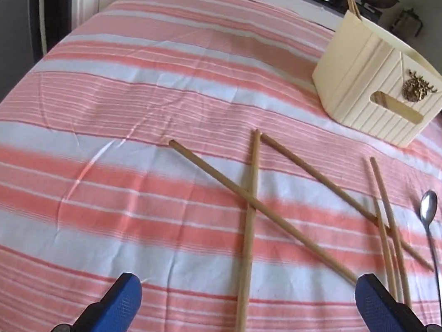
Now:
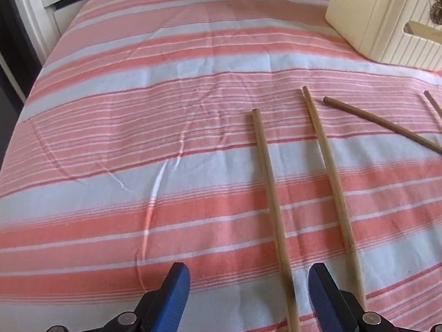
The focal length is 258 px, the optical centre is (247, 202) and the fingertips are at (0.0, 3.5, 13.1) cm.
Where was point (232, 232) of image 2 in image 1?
[134, 204]
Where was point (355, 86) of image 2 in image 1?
[299, 135]
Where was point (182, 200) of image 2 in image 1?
[111, 169]
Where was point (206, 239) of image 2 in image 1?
[114, 202]
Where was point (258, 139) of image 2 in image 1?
[187, 146]
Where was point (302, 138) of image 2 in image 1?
[225, 157]
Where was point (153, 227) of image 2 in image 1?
[83, 180]
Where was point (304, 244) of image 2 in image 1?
[184, 233]
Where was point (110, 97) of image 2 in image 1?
[101, 80]
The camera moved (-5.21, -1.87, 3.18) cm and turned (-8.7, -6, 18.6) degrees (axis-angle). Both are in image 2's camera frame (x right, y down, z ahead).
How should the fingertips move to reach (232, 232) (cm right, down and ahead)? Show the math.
Same point in image 1: (134, 204)
Lens distortion: too large to triangulate
Estimated depth ≈ 14.1 cm
Right of the camera = (x - centre x) * depth / focal length = (232 - 247) * 14.1 / 258 = -0.8 cm
Down from the camera = (y - centre y) * depth / focal length = (232 - 202) * 14.1 / 258 = 1.6 cm
Offset = (right, down, depth) - fingertips = (-0.8, 1.6, 14.1) - (0.0, 3.5, 13.1) = (-0.8, -1.9, 1.0) cm
If I closed now, would that point be between the fingertips? no
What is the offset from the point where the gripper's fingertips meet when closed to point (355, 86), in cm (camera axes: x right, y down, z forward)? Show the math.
Same point in image 1: (299, 135)
Lens distortion: too large to triangulate
Estimated depth ≈ 20.9 cm
Right of the camera ≈ 10.1 cm
Down from the camera ≈ -10.8 cm
Offset = (right, down, depth) - fingertips = (10.1, -10.8, 20.9) - (0.0, 3.5, 13.1) = (10.1, -14.3, 7.8) cm
If I closed now, would that point be between the fingertips? no
